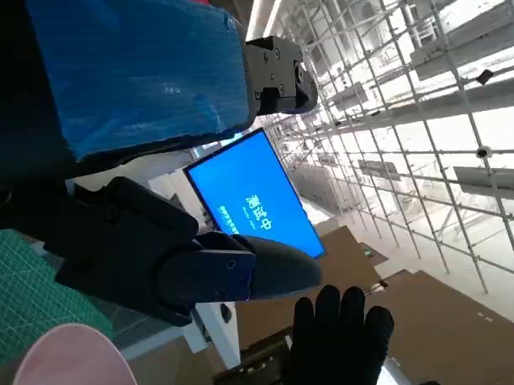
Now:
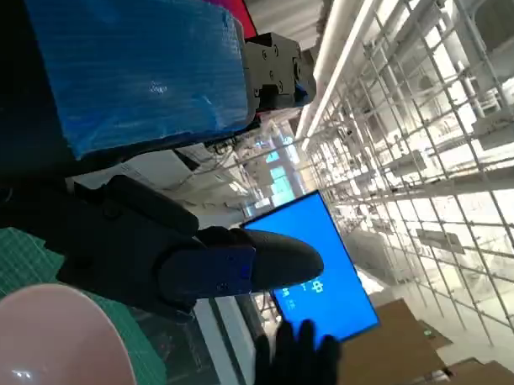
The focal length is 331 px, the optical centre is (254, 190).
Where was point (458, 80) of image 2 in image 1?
[398, 7]
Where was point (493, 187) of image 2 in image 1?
[427, 117]
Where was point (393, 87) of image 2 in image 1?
[336, 16]
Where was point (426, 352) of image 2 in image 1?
[366, 270]
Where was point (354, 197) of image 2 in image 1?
[300, 132]
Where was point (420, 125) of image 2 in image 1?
[362, 56]
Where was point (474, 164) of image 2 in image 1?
[411, 95]
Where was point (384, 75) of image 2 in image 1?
[327, 1]
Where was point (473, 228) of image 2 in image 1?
[408, 156]
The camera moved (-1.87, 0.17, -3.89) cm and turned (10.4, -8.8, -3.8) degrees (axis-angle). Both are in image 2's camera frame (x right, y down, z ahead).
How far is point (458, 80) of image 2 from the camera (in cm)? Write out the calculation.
Match in image 1: (398, 7)
Lens distortion: small
Corrected for the turn = (398, 7) rotated by (-10.4, 8.8, 3.8) degrees = (459, 79)
Shift in x = 459 - 458 = 1 px, too small to triangulate
Depth by eye ≈ 286.0 cm
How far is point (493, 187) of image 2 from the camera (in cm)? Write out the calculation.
Match in image 1: (427, 117)
Lens distortion: small
Corrected for the turn = (427, 117) rotated by (-10.4, 8.8, 3.8) degrees = (496, 188)
Shift in x = 496 - 493 = 3 px, too small to triangulate
Depth by eye ≈ 287.4 cm
